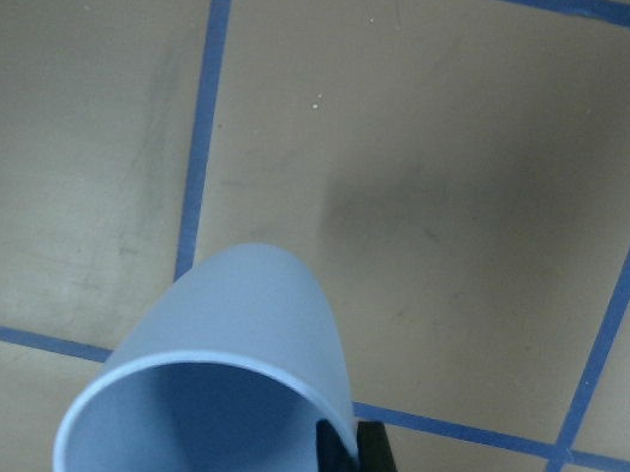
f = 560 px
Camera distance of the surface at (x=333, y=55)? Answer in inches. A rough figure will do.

11 inches

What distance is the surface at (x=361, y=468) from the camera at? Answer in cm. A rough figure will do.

13 centimeters

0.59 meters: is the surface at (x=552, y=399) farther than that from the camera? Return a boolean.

false

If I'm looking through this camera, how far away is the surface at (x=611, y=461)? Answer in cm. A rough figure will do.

33 centimeters

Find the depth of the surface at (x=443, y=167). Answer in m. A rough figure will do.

0.29 meters

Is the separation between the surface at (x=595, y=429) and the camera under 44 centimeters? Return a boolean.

true

